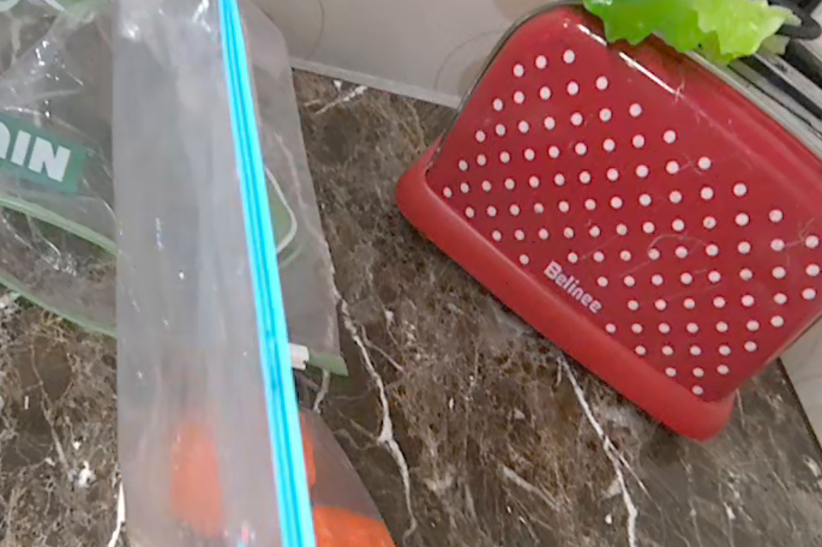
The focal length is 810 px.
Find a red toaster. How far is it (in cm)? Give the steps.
Position in the image: (643, 187)
Edges: (502, 40), (821, 313)
Size in the image = √((821 - 502)² + (313 - 40)²) = 420 px
True size ≈ 24.0 cm
Depth = focal length · true size / size in the image = 810 · 24.0 / 420 = 46.3 cm
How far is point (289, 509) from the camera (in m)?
0.10
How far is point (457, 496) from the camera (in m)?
0.48
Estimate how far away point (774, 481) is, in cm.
58.8
